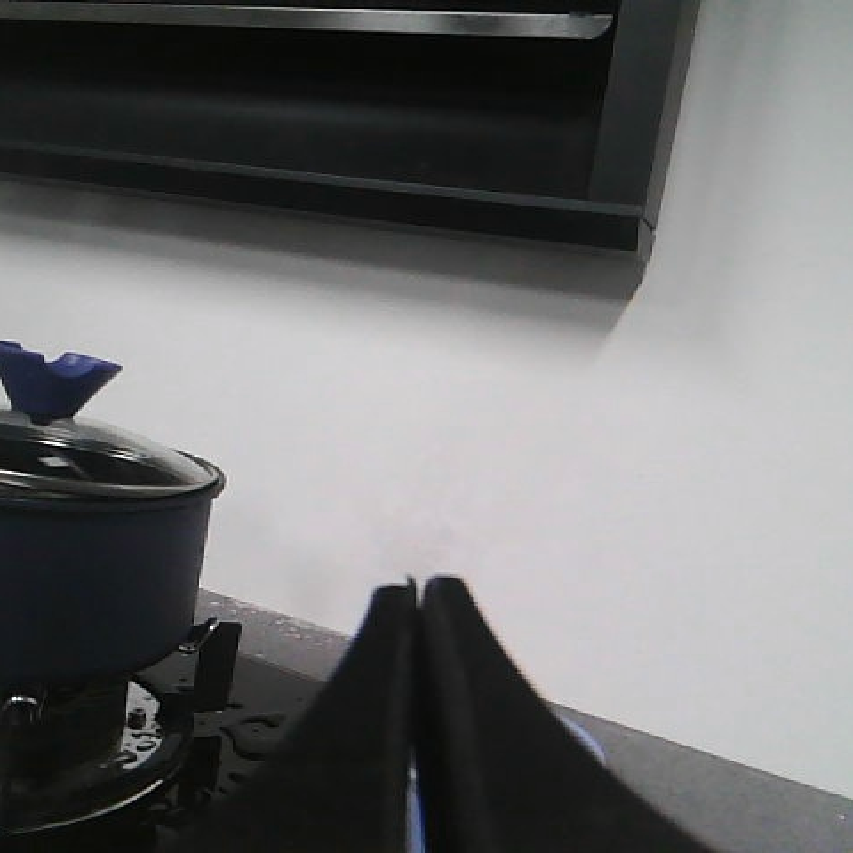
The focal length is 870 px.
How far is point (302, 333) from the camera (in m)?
0.668
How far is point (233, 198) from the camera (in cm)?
61.6
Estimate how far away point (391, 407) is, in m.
0.642
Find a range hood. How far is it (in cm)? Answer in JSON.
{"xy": [486, 116], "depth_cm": 57.6}
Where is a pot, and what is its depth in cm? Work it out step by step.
Pixel: (27, 537)
Endpoints: (38, 354), (38, 685)
Size in pixels = 685 - 354 = 331 px
Physical size ≈ 14.5 cm
Distance from the camera = focal length * physical size / size in pixels = 870 * 14.5 / 331 = 38.1 cm
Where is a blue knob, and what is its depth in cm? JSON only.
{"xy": [48, 391], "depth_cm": 40.7}
